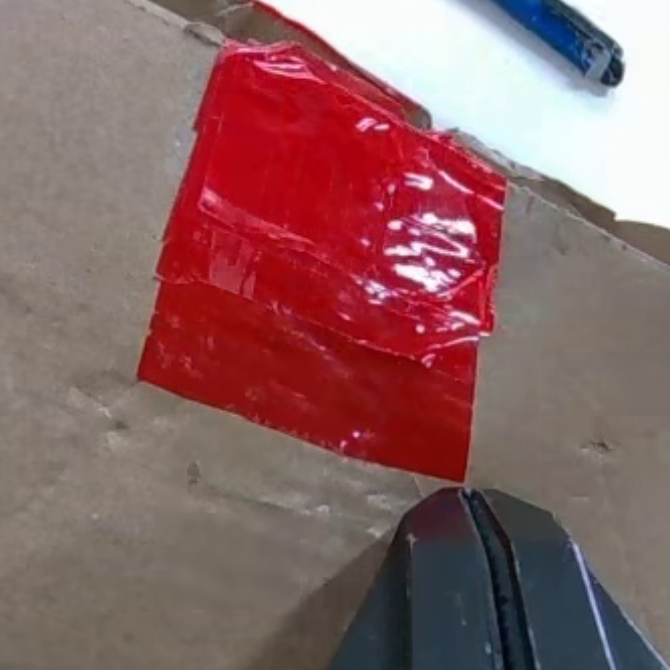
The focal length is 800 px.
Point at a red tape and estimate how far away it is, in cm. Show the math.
Position in the image: (335, 236)
Opposite edges: (174, 213), (492, 293)
Size in pixels = sqrt((492 - 174)^2 + (293 - 213)^2) = 328 px
Real size: about 4.7 cm
Distance from the camera = focal length * real size / size in pixels = 800 * 4.7 / 328 = 11.5 cm
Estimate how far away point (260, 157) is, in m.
0.107
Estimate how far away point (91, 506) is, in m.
0.087
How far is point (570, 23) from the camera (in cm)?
23.5
